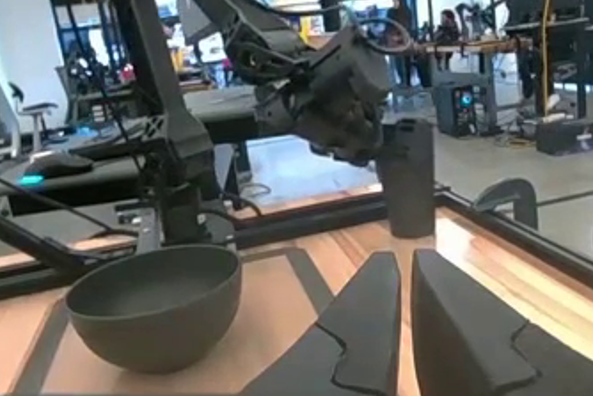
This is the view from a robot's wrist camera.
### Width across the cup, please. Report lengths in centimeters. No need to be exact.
6 cm

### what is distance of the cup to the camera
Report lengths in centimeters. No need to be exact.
66 cm

